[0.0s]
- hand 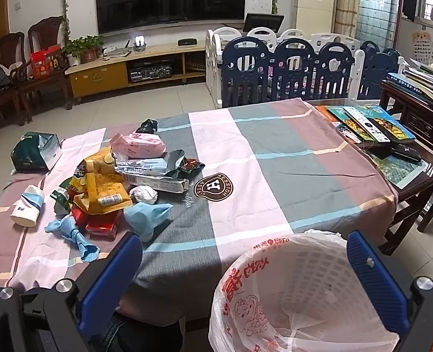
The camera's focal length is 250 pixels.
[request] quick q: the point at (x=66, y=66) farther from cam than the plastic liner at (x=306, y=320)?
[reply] Yep
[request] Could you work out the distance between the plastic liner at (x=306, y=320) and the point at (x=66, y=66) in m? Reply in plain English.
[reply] It comes to 2.76 m.
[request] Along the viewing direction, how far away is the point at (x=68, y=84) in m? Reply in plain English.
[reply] Roughly 2.10 m.
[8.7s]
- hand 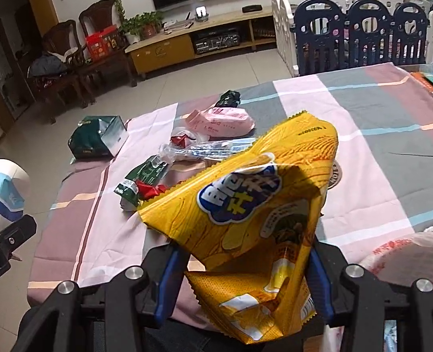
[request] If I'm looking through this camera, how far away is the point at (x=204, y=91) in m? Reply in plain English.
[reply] The point at (x=204, y=91) sits about 1.82 m away.
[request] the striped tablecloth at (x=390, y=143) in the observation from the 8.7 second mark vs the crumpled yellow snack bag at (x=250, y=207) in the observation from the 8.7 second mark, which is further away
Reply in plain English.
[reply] The striped tablecloth, it's more distant.
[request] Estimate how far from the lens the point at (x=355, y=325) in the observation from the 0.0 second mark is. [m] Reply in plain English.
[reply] Depth: 0.33 m.
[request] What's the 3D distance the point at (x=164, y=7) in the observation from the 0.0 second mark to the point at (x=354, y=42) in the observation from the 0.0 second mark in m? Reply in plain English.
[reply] Roughly 2.22 m in a straight line.
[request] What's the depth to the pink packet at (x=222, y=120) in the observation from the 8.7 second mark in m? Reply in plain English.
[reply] About 0.47 m.
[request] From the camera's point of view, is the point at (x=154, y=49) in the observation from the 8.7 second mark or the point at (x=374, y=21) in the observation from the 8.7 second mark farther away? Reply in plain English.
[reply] The point at (x=154, y=49) in the observation from the 8.7 second mark is more distant.
